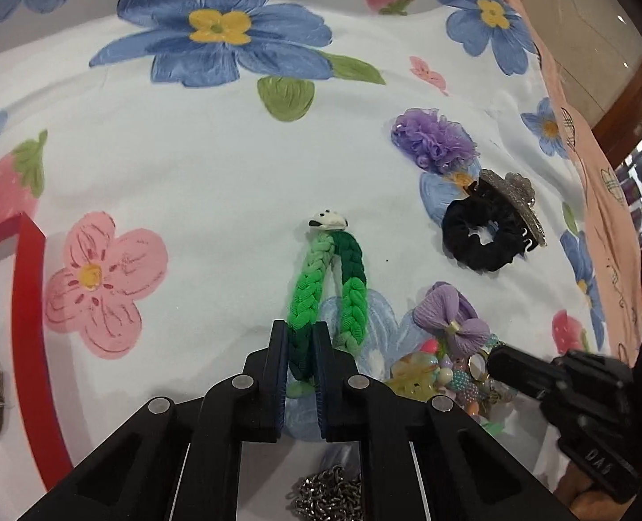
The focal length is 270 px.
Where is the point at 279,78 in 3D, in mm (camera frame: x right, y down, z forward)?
(-33, -160, 200)

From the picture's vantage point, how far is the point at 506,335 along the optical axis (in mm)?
168

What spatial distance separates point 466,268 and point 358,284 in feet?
0.322

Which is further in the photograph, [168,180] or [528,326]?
[528,326]

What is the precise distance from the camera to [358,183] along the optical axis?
7.11 inches

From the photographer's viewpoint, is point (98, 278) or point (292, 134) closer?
point (98, 278)

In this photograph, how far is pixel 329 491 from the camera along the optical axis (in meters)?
0.097

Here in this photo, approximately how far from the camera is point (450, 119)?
11.63 inches

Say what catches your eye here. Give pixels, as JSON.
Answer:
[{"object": "green braided bracelet", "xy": [311, 292]}, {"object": "pink cloth", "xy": [595, 189]}, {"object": "silver chain", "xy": [328, 506]}, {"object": "red tray", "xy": [28, 288]}]

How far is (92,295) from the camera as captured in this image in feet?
0.339

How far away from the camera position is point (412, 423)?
0.211 feet

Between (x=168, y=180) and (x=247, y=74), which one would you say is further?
(x=247, y=74)

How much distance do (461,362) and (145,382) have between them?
168mm

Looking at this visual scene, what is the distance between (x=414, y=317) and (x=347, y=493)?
4.13 inches

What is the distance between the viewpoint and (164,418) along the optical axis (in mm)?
57

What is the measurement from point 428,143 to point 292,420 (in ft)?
0.744

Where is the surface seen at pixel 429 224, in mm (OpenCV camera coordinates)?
(78, -26, 185)

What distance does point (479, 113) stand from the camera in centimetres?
37.0
